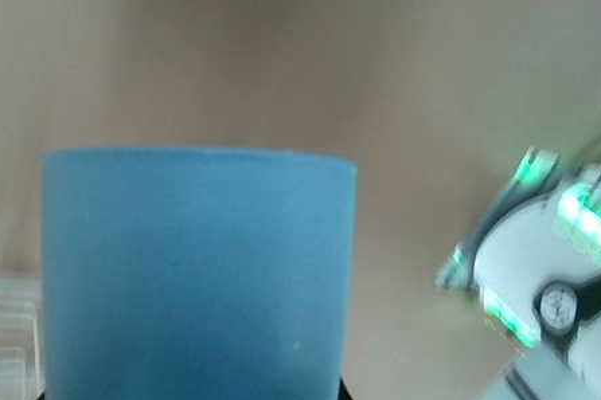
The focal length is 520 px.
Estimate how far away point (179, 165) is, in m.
0.107
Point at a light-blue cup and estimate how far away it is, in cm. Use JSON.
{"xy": [196, 263], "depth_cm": 10.8}
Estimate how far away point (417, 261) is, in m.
0.600
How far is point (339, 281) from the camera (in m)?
0.127
